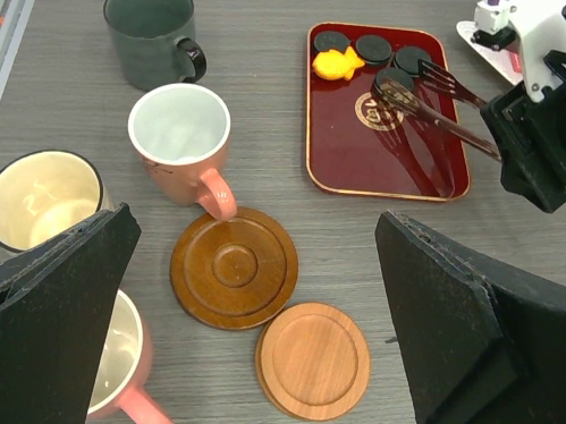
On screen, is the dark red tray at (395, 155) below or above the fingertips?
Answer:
above
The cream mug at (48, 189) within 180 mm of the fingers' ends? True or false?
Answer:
false
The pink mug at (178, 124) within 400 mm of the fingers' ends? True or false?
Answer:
true
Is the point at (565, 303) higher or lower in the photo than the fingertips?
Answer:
lower
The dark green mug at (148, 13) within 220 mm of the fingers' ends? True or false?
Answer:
false
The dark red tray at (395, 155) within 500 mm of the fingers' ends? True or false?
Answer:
true
